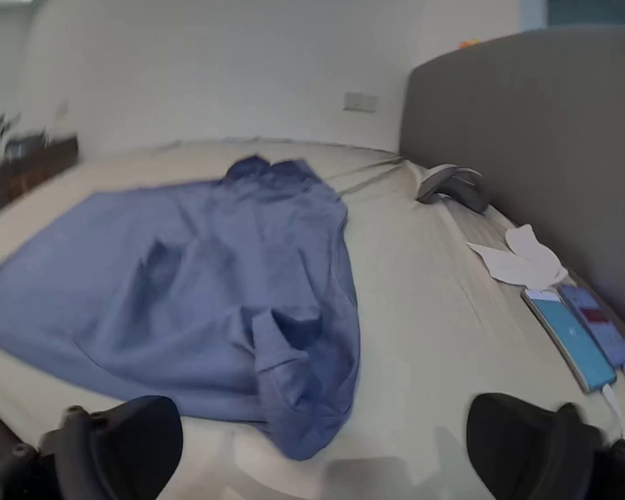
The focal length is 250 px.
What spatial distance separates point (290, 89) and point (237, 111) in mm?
312

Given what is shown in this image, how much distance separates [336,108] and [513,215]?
1.115 meters

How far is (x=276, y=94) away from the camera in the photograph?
48.00 inches

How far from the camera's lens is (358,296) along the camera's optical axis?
0.750ft

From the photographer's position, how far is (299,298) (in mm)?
204

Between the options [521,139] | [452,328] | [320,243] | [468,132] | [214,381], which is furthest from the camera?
[468,132]

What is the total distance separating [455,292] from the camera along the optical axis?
237 millimetres

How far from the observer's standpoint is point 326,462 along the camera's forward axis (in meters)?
0.106

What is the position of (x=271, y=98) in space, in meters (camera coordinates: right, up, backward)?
(-0.229, 0.831, -1.229)

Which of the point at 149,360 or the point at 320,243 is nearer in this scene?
the point at 149,360

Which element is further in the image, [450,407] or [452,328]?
[452,328]

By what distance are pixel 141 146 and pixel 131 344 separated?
1.687 metres

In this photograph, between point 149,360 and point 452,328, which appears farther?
point 452,328

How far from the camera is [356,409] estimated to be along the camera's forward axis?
0.443 ft

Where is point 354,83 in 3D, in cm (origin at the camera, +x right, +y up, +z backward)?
(21.4, 90.7, -117.4)

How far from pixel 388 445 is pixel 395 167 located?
86.2cm

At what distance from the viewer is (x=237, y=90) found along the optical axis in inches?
47.16

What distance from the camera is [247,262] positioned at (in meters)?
0.248

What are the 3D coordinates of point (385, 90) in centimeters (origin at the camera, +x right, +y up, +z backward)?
(38.5, 88.4, -118.1)

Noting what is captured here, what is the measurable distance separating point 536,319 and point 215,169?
0.772 metres

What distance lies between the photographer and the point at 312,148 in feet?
3.533

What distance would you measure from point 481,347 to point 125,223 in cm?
50.8

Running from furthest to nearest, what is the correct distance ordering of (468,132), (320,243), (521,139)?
1. (468,132)
2. (521,139)
3. (320,243)
